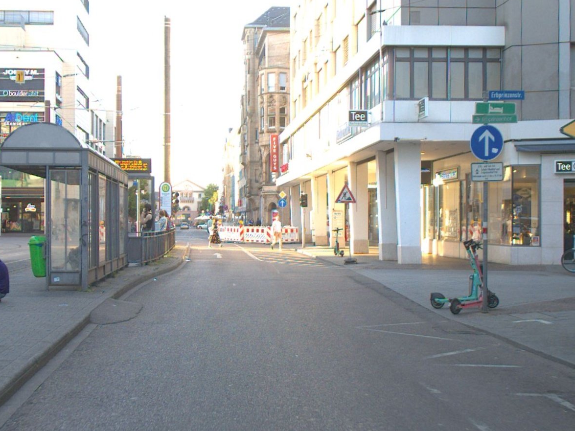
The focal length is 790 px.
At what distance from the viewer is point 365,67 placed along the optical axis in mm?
32391

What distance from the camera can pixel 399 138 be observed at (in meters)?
27.8

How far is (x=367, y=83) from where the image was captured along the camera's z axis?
32366mm

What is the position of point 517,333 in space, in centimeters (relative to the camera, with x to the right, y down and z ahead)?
(326, 160, 1151)

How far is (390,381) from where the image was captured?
7.78 metres

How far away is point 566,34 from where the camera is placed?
27593 millimetres

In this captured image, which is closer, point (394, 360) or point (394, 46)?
point (394, 360)

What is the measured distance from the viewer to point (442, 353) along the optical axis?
32.0ft

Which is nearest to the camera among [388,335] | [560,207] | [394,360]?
[394,360]

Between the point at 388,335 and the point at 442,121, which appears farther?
the point at 442,121

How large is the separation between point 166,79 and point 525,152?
24582mm

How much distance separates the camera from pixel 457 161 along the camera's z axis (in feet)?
111

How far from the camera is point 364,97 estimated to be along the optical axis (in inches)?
1273

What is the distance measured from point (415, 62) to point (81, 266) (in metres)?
17.4

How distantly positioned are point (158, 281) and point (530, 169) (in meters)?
15.3

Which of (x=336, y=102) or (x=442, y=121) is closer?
(x=442, y=121)

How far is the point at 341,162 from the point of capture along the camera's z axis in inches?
1543

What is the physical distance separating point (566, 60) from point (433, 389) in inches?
891

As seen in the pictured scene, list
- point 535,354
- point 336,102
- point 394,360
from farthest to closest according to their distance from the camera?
point 336,102 > point 535,354 > point 394,360

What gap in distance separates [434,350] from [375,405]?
346 cm

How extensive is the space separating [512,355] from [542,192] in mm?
19170

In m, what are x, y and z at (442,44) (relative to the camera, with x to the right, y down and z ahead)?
(5.47, -5.76, 28.49)

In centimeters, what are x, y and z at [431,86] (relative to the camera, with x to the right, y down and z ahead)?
(515, -439, 2872)
